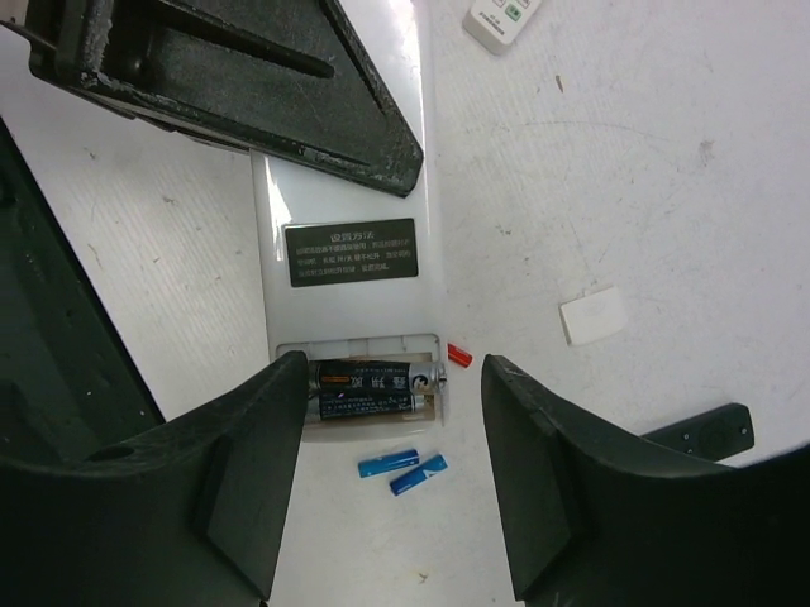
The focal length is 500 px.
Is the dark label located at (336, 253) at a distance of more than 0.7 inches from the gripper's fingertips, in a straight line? yep
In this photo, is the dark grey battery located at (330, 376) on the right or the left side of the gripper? left
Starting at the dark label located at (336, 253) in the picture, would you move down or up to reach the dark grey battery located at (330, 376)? down
